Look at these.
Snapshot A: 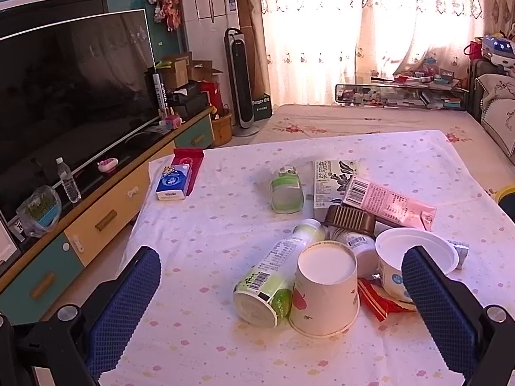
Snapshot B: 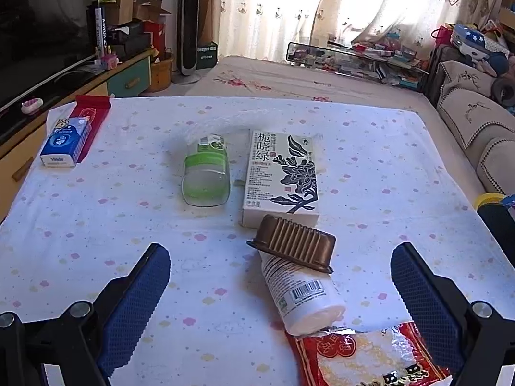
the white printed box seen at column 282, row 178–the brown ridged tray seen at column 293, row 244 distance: 10 cm
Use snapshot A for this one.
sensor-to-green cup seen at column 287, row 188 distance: 44 cm
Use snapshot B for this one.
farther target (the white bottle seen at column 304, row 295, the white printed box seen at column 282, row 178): The white printed box
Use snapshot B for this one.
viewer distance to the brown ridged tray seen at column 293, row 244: 21 cm
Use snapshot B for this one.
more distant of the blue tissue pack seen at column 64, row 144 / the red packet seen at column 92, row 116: The red packet
